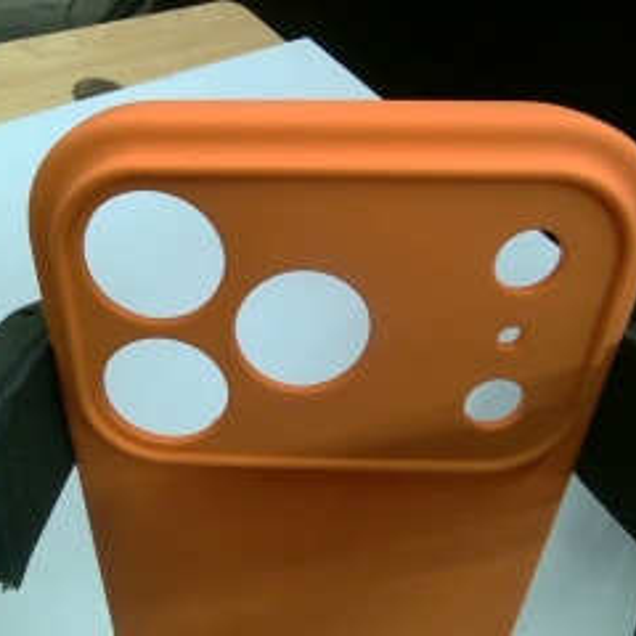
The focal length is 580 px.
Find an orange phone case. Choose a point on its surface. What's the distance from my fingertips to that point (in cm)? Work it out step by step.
Where the fingertips would meet: at (303, 328), depth ~ 11.2 cm
Orange phone case: at (348, 512), depth ~ 8.9 cm
Forward = object depth - fingertip depth = 8.9 - 11.2 = -2.3 cm
Right of the fingertips ~ 0.5 cm
Down from the fingertips ~ 2.8 cm
Straight-line distance = sqrt(forward**2 + right**2 + down**2) = sqrt((-2.3)**2 + 0.5**2 + 2.8**2) = 3.7 cm
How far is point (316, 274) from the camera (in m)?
0.408
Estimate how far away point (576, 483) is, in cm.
37.8
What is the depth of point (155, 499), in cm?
8.9
